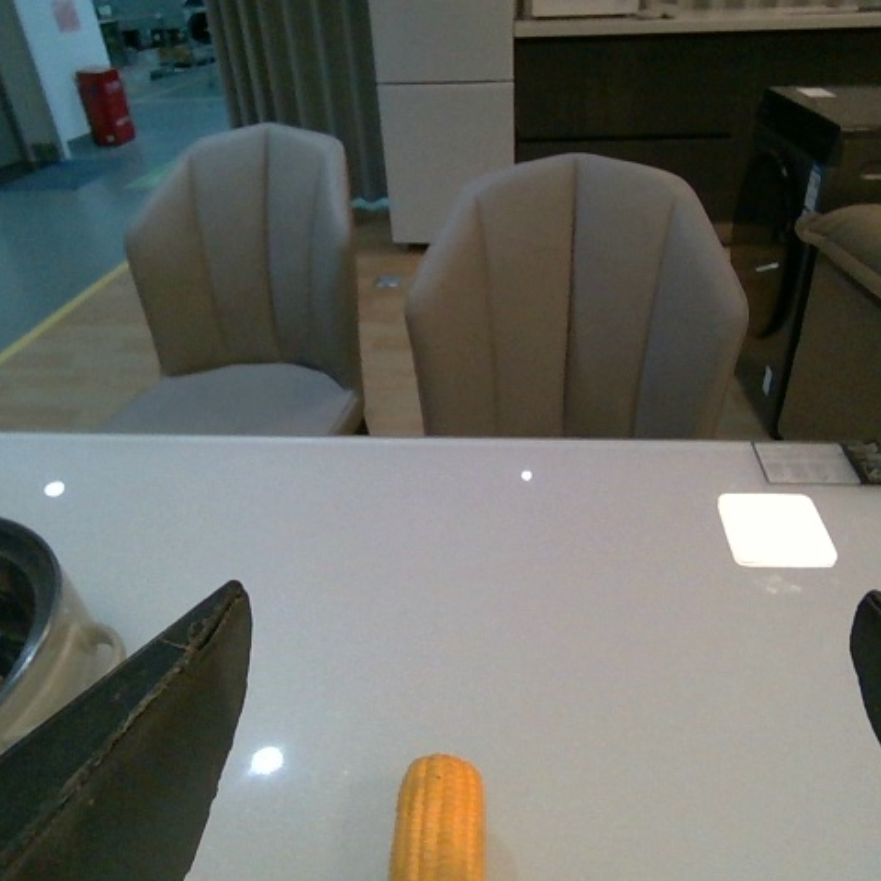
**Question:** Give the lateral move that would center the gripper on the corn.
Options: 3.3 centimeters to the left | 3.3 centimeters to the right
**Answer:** 3.3 centimeters to the left

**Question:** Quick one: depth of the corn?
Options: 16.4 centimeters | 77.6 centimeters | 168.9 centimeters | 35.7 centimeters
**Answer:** 35.7 centimeters

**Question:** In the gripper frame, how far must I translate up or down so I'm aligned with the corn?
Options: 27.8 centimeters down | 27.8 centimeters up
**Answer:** 27.8 centimeters down

